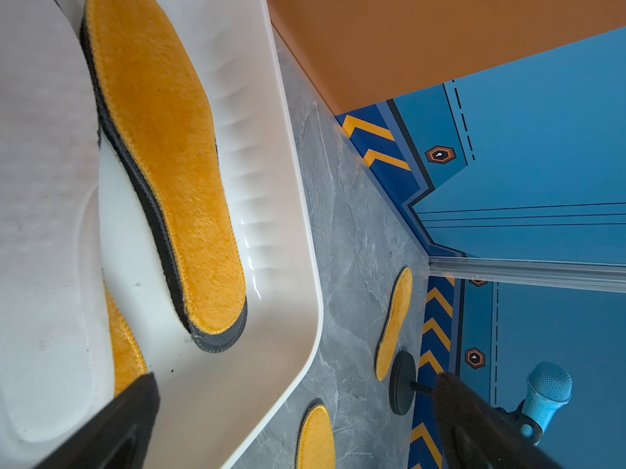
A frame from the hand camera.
Lining the jaws up with the insole located at column 154, row 107 requires a translation of 96 mm to the left and 68 mm up.
The fingertips would come level with the insole located at column 154, row 107 after a forward move of 143 mm.
